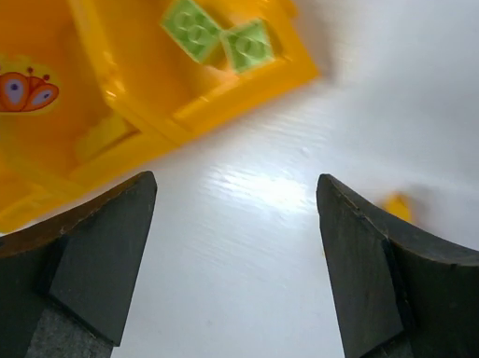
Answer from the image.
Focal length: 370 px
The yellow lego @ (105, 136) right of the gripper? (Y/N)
N
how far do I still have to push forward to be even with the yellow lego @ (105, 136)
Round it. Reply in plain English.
The fingertips would draw level with the yellow lego @ (105, 136) after a forward move of 0.11 meters.
